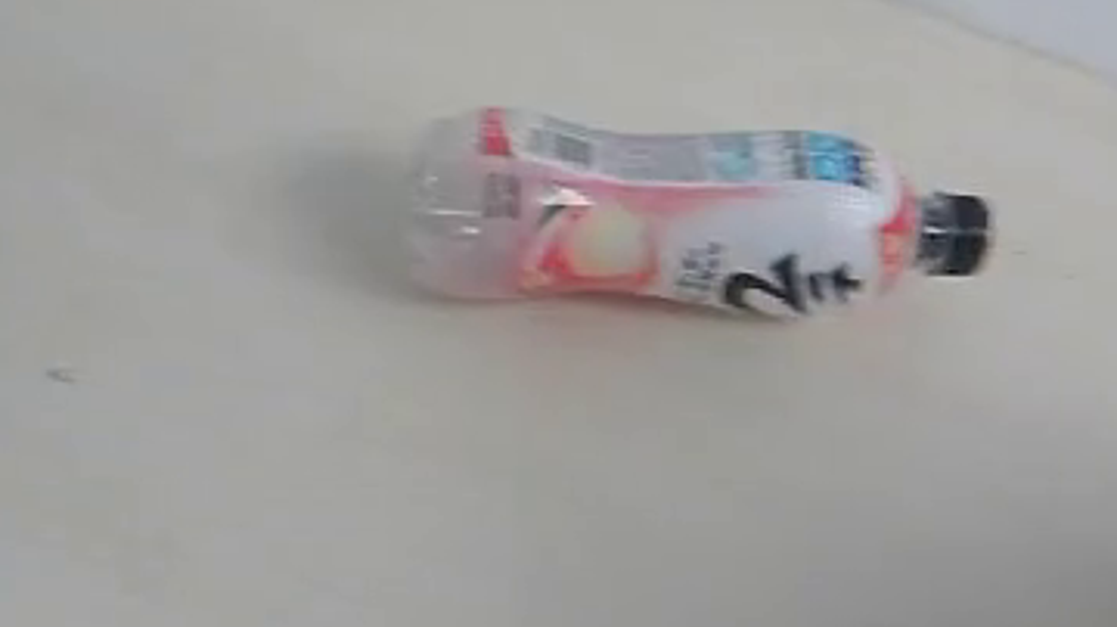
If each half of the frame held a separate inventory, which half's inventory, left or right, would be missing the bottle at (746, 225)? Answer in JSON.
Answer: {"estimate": "left"}
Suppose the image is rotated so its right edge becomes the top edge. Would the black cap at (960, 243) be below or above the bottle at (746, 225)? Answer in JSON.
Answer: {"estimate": "above"}
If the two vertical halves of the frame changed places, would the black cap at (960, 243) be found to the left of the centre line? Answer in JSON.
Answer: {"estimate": "yes"}
